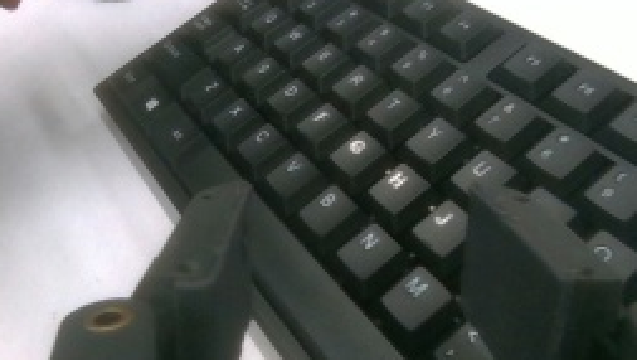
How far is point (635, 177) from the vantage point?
0.460ft

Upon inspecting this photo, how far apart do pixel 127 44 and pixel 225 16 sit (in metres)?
0.069

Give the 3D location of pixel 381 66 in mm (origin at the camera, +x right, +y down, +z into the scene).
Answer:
(22, -39, 192)

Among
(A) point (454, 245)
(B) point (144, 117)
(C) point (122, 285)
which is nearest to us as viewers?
(A) point (454, 245)

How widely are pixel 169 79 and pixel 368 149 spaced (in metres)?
0.096

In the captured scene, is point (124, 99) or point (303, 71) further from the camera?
point (124, 99)

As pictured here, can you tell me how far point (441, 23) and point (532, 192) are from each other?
7.9cm

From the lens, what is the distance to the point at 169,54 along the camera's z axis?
0.228 metres

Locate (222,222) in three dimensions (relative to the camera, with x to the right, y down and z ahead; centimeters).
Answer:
(-1.5, 0.7, 8.6)

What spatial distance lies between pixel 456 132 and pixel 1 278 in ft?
0.569

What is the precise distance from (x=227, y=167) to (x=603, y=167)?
112 millimetres

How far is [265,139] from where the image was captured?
0.184m

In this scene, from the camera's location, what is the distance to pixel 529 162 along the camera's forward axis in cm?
15.2

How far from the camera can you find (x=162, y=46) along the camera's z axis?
0.232m

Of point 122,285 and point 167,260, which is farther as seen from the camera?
point 122,285

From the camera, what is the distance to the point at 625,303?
12.6 cm

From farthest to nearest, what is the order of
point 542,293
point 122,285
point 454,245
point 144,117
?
point 144,117 → point 122,285 → point 454,245 → point 542,293

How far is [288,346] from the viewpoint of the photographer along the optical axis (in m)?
0.145

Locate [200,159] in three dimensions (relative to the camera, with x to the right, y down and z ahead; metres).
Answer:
(-0.041, -0.007, 0.188)

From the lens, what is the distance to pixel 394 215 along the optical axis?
153 millimetres

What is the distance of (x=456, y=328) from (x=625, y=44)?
13.1cm

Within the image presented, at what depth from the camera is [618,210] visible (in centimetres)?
13.6

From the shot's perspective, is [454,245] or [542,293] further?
[454,245]
